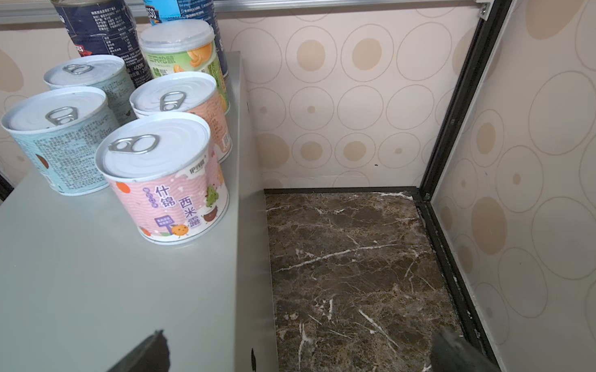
The pink can seen at (165, 177) lies at a distance from the black frame post seen at (456, 118) of about 62.6 cm.
Of the counter seen at (59, 287) and the spot at (42, 103), the camera is closer to the counter seen at (59, 287).
Looking through the camera, the spot at (569, 214) is about 35.6 cm away.
In this image, the spot at (442, 190) is behind the spot at (199, 342) by roughly 55.1 cm.
The z-distance from the camera to the pink can seen at (165, 177) is 16.9 cm.
